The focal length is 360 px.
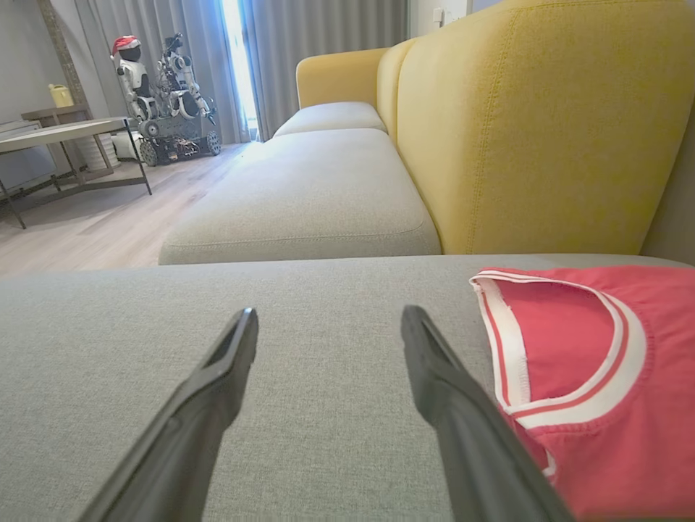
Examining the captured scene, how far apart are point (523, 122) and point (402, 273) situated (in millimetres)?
286

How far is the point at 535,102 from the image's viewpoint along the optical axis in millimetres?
510

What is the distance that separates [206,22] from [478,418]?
412.8cm

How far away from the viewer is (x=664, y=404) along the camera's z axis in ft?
0.637

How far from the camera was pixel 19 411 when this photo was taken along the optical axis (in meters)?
0.267

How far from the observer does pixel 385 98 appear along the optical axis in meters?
1.953

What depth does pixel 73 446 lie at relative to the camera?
0.779 ft

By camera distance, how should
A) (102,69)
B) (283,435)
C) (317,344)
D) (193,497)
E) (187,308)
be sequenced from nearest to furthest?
(193,497) < (283,435) < (317,344) < (187,308) < (102,69)

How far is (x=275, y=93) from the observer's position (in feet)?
11.751

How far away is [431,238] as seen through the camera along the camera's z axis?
0.693 m

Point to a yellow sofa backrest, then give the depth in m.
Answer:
[541,124], 0.520 m

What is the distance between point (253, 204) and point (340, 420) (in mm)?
595

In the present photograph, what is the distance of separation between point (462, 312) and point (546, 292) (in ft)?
0.272

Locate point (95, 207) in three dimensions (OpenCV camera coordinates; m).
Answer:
(-1.550, -0.332, 2.114)

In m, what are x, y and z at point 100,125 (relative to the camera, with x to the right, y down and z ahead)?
(-1.431, -0.788, 2.018)

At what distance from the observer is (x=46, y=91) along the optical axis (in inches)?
107.08

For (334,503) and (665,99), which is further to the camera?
(665,99)

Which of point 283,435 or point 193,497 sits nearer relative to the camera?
point 193,497
